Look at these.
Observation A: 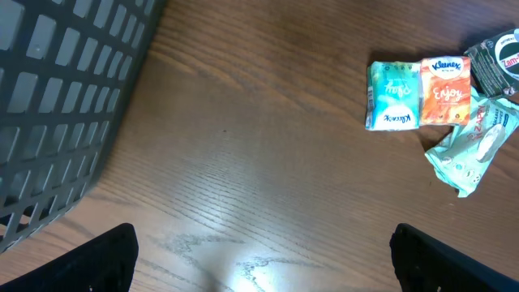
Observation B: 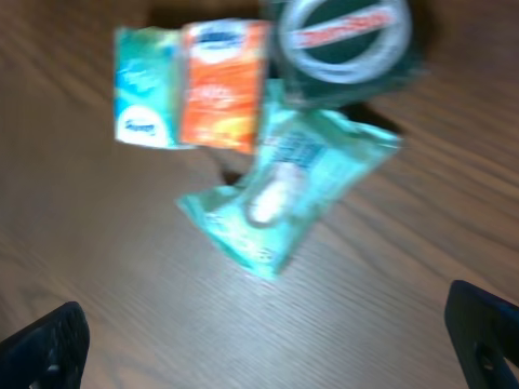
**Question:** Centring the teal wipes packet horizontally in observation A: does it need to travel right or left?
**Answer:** left

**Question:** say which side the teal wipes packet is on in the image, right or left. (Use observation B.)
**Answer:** left

